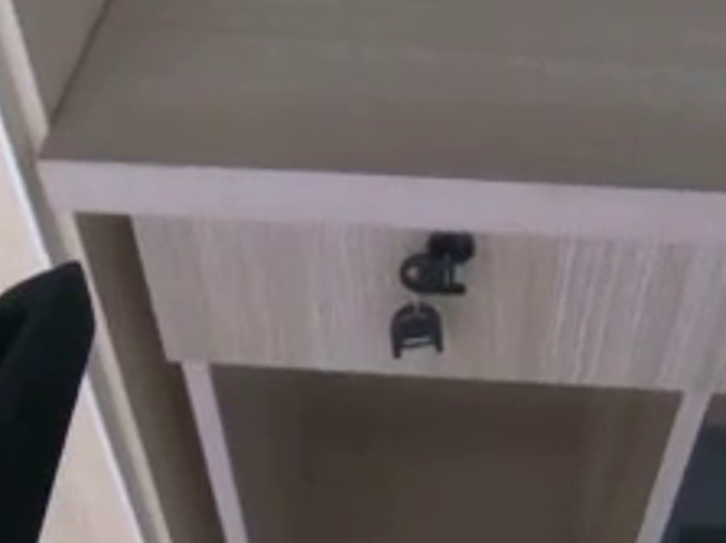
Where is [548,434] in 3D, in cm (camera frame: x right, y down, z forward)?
(18.5, 16.5, 104.1)

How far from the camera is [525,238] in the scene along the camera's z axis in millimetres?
475

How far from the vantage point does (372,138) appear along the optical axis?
0.462m

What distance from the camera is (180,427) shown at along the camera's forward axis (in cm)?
66.8

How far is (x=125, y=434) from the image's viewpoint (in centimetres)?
60.1

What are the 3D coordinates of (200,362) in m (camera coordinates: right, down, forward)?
(-0.085, 0.050, 0.559)

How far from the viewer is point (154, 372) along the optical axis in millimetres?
611

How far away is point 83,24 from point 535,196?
229mm

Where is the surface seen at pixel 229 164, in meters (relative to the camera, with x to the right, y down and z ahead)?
(-0.056, -0.044, 0.451)

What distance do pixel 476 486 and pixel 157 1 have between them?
0.614 meters

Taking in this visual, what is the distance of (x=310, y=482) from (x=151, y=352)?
43.3 cm

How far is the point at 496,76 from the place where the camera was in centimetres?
49.3

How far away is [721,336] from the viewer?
513 mm

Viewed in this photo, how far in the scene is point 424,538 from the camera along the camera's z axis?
38.12 inches

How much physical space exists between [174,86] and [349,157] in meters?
0.095

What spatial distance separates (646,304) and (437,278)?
0.104 meters

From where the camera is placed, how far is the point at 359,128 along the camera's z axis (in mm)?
468

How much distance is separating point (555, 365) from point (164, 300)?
200mm
